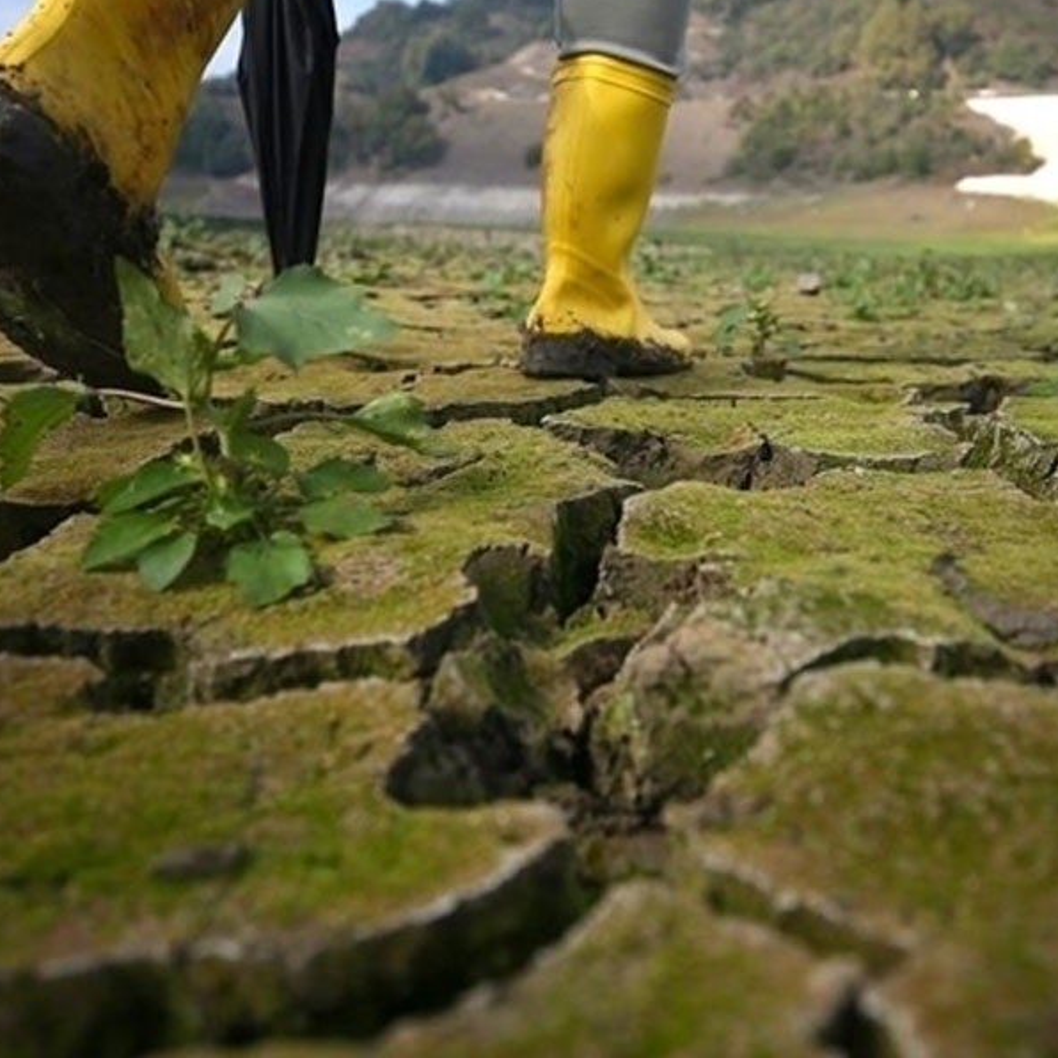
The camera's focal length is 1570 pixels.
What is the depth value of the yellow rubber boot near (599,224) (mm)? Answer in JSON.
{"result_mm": 1395}

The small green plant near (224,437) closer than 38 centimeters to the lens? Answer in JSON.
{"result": false}

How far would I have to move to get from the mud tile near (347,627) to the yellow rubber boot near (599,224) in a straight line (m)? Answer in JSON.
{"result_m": 0.702}

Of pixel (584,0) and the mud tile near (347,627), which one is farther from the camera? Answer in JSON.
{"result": "pixel (584,0)"}

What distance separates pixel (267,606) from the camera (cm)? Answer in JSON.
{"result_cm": 77.9}

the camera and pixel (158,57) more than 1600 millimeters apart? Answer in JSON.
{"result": false}

